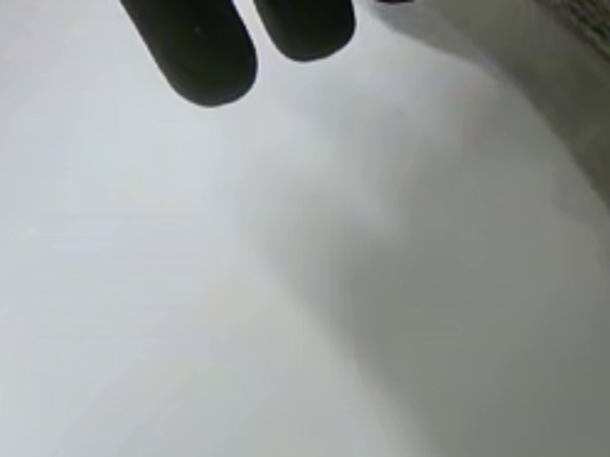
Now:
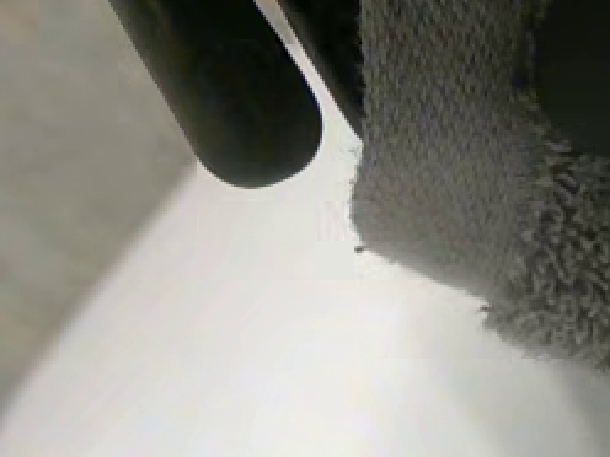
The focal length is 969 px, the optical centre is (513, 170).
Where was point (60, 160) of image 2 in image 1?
out of view
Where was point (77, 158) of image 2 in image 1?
out of view
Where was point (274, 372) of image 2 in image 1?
[17, 270]
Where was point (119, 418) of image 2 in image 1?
out of view
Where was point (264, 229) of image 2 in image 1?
[19, 92]
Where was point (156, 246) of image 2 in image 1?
out of view
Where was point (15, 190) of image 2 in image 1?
out of view
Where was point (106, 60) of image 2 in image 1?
out of view
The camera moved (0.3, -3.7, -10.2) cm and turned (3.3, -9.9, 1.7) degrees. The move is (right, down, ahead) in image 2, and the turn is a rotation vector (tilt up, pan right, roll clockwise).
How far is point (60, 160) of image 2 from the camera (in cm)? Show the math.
Match in image 1: out of view, so can't triangulate
Depth by eye ~ 62.5 cm
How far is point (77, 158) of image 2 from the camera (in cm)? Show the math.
Match in image 1: out of view, so can't triangulate
Depth by eye ~ 62.9 cm
